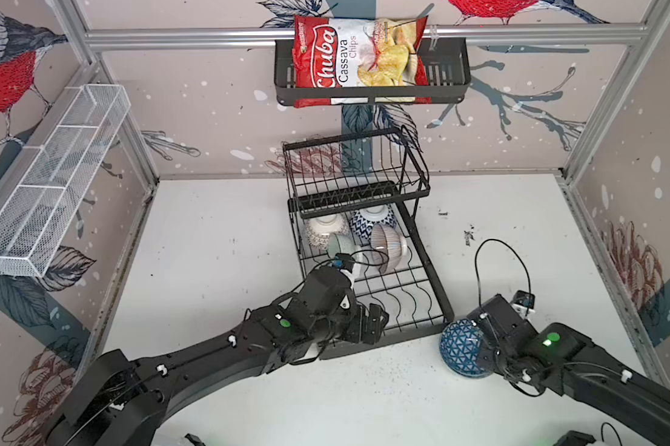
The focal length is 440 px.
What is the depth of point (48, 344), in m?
0.855
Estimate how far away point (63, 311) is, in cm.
89.4
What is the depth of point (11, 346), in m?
0.762
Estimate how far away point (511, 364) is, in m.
0.623
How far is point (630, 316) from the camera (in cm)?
101.2
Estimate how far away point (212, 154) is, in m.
1.227
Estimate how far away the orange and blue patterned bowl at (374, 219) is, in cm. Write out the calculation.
Edges: (354, 229), (394, 209)
Actual size ≈ 10.9 cm
Apparent size = √((394 − 354)² + (229 − 209)²) = 45 px
Distance = focal length × actual size ÷ apparent size = 440 × 10.9 ÷ 45 = 106.6 cm
